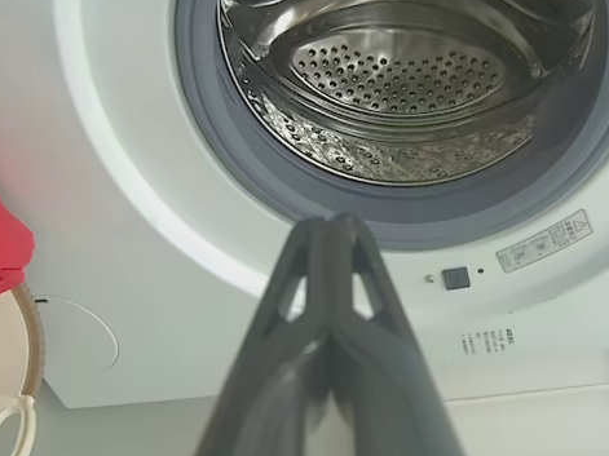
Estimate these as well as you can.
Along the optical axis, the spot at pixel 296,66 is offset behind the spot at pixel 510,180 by 33 centimetres.
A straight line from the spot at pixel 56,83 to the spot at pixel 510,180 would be 36 centimetres long.
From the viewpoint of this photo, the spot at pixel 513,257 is 54 centimetres away.
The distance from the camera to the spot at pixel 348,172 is 57 centimetres.
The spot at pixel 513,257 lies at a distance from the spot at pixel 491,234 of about 3 centimetres.
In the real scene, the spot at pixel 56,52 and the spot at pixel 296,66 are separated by 42 centimetres, point to point.
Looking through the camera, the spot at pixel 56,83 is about 48 centimetres away.
